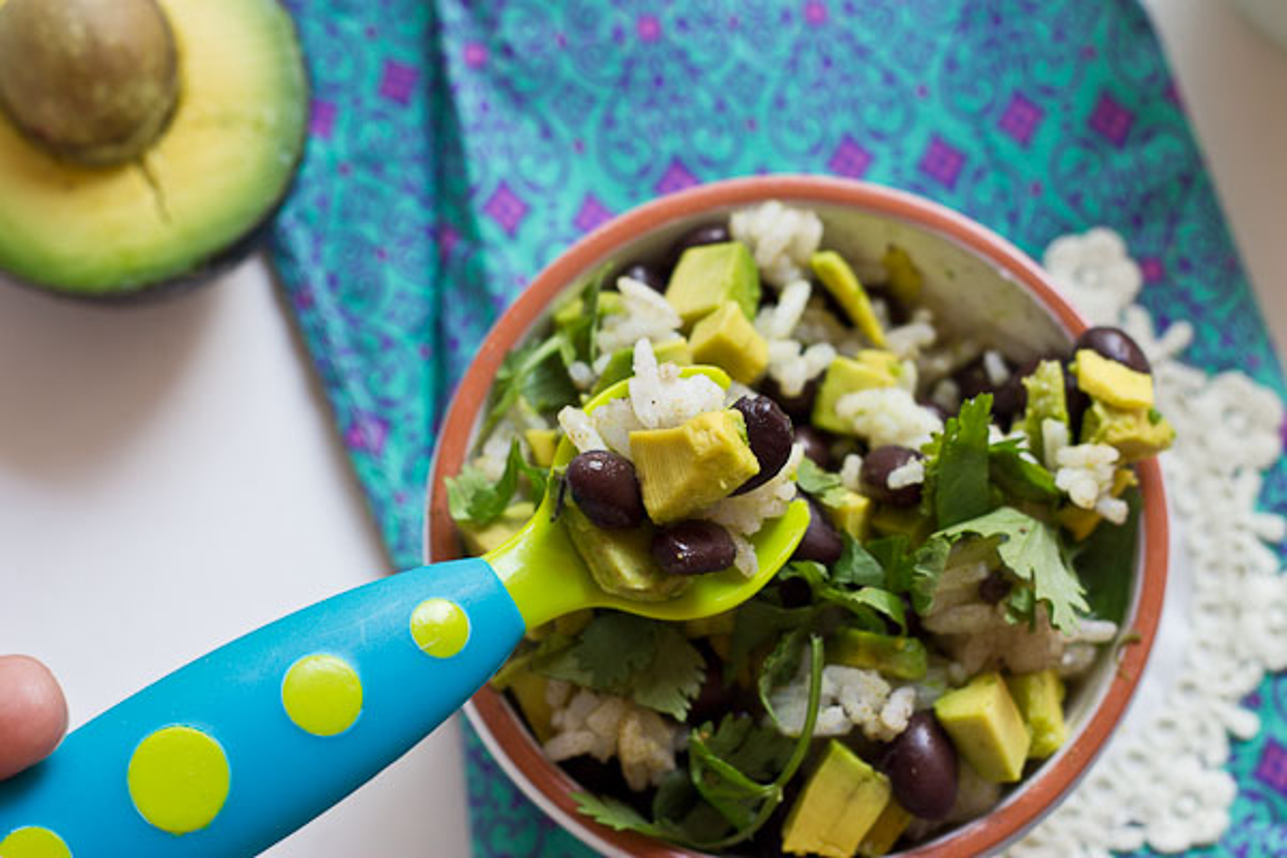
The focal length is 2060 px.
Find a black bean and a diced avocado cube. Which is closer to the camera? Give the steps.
Black bean: at (923, 768), depth ≈ 29.9 cm
Diced avocado cube: at (691, 464), depth ≈ 27.0 cm
Compare the depths: 27.0 < 29.9
Closer to the camera: diced avocado cube
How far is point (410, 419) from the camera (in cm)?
36.3
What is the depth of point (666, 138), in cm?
37.9
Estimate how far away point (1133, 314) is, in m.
0.369
